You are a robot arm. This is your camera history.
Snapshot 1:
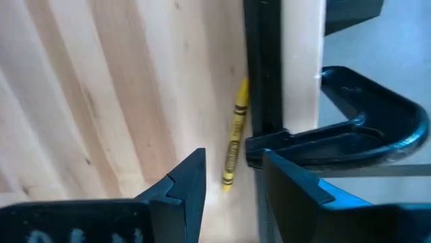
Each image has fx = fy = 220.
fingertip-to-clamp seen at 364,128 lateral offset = Right: 6.9 centimetres.
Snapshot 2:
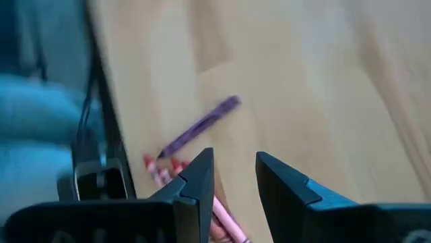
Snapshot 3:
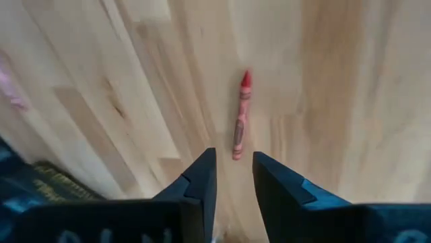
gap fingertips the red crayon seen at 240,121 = 9.2 centimetres.
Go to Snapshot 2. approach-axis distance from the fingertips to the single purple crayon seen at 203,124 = 7.6 centimetres.
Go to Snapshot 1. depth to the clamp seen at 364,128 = 11.8 centimetres.
